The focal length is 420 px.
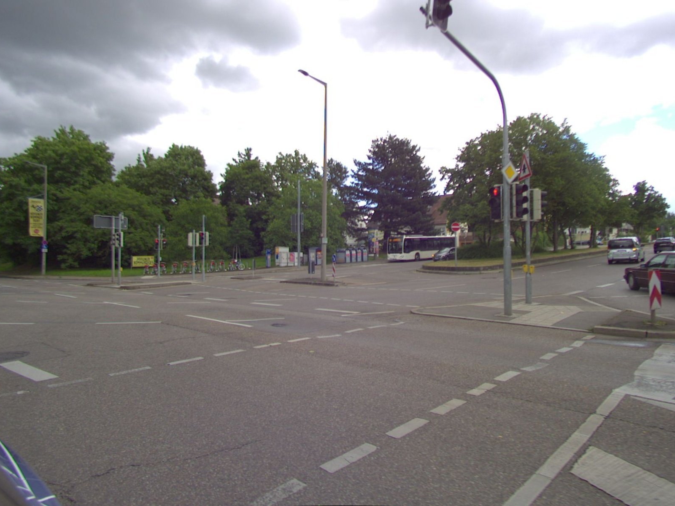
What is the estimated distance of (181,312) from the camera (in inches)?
430

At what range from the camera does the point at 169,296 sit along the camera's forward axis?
16.1 meters

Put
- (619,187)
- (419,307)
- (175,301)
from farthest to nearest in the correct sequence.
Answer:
(619,187)
(175,301)
(419,307)

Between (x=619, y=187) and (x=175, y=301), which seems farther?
(x=619, y=187)

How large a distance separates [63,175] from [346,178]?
41547 millimetres

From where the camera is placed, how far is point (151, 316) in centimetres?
1006

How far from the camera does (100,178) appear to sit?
50068 mm

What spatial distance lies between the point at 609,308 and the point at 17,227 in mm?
53163

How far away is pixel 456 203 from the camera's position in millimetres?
38103

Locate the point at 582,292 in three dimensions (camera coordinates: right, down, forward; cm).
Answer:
(764, 119, 1297)

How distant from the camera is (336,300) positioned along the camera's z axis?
1326 cm

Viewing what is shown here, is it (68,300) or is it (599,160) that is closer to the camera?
(68,300)

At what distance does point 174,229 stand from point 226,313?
3557 cm

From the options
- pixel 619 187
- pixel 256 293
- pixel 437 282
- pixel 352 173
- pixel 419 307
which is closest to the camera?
pixel 419 307

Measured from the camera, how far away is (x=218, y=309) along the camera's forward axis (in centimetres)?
1148

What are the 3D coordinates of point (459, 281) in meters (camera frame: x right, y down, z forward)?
(5.57, 1.28, 19.05)

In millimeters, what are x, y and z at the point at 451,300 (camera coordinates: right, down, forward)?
(3341, 1349, 12266)

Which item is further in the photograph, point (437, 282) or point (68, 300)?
point (437, 282)

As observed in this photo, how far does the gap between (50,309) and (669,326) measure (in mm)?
14507

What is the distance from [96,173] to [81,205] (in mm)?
6647

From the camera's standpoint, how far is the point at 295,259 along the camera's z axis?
149ft

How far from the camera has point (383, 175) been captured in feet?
201

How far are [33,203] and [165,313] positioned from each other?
41514mm
